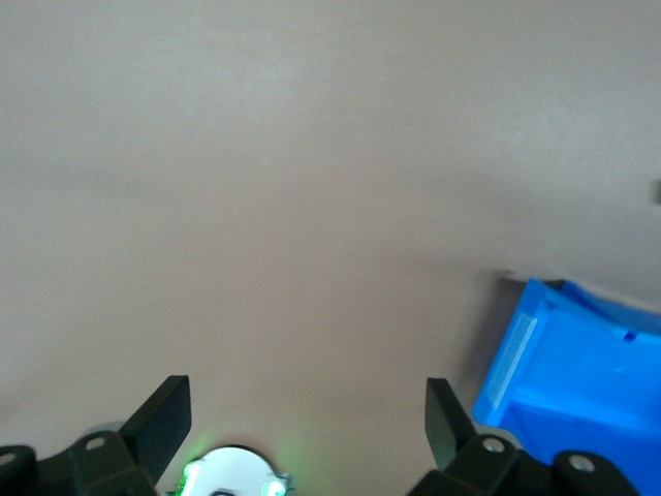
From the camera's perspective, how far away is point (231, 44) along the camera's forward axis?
0.538m

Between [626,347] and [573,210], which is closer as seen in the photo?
[573,210]

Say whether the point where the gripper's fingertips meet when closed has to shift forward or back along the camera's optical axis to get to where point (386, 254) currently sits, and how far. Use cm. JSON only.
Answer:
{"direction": "forward", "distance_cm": 43.9}

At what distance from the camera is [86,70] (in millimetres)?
566

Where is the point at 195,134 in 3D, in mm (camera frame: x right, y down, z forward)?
(-200, -170, 578)

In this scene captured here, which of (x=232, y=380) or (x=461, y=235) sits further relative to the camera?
(x=232, y=380)

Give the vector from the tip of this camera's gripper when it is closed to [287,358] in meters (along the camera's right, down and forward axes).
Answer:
(-0.067, 0.115, 0.509)

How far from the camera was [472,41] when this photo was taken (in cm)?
50.8

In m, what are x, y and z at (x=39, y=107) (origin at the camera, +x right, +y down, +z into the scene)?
(-0.436, -0.214, 0.588)

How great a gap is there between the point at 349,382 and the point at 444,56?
1.688 feet

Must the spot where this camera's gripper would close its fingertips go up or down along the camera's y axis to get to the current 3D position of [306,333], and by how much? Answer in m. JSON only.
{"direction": "down", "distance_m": 0.070}

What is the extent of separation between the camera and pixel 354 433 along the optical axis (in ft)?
2.316

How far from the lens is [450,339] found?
2.082 ft

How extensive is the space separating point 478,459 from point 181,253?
60.7 centimetres

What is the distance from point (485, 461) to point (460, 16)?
54.8 centimetres

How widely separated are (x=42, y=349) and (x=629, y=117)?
99.8 cm

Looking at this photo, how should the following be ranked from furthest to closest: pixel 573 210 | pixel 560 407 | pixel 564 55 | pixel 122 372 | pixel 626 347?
pixel 122 372
pixel 560 407
pixel 626 347
pixel 573 210
pixel 564 55

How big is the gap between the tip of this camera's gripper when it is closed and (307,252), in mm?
456

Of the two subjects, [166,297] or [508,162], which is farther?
[166,297]

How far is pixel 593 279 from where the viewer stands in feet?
1.915

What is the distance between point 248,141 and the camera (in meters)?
0.574

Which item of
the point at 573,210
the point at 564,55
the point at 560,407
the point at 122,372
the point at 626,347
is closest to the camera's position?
the point at 564,55

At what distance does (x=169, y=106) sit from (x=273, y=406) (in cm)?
51.5

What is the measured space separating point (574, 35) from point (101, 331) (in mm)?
840

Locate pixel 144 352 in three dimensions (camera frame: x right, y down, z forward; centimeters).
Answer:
(-33.3, 17.6, 69.9)

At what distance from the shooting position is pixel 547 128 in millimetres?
530

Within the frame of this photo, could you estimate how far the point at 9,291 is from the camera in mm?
689
